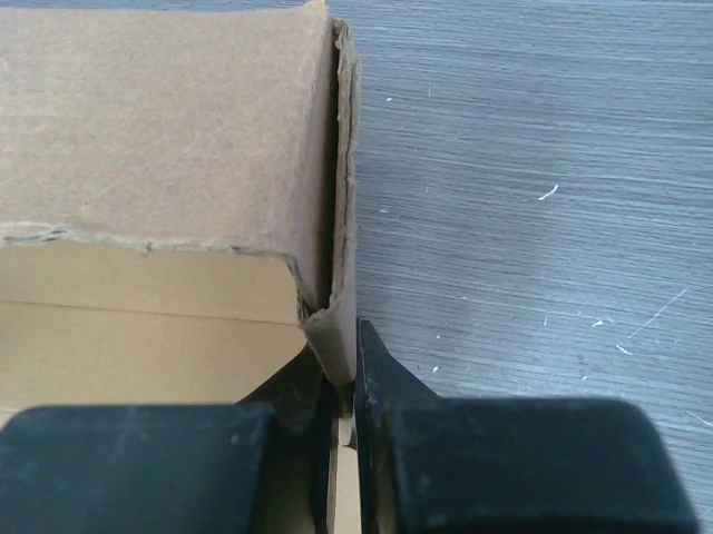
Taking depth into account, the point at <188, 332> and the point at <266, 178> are nineteen centimetres apart.
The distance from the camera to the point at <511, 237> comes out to twenty-three centimetres.
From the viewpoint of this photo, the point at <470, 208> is twenty-four centimetres away.
